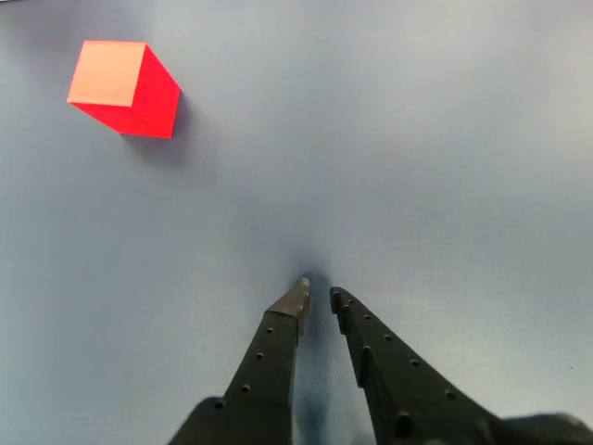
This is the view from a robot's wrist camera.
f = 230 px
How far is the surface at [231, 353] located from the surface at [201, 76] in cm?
18.2 cm
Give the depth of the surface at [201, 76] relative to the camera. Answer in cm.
15.7 cm
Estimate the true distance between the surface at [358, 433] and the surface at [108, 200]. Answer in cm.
20.6 cm
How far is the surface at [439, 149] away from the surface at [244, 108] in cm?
13.0 cm
